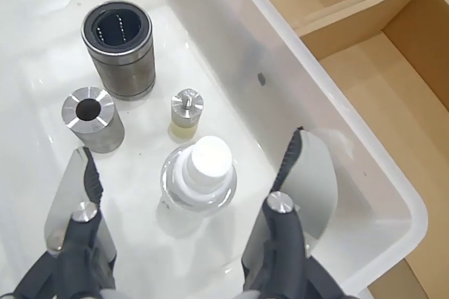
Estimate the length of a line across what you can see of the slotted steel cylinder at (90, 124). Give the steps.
Physical size ≈ 3.5 cm
Opposite edges: (77, 137), (113, 102)
Apparent size = sqrt((113 - 77)^2 + (137 - 102)^2) = 50 px
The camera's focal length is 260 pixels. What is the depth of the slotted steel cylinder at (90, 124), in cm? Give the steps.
Depth = focal length * physical size / apparent size = 260 * 3.5 / 50 = 18.2 cm
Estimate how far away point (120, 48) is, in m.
0.178
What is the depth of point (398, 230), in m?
0.133
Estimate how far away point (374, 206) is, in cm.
14.8
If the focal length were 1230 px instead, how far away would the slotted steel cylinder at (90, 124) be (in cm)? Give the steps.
Depth = focal length * physical size / apparent size = 1230 * 3.5 / 50 = 86.1 cm
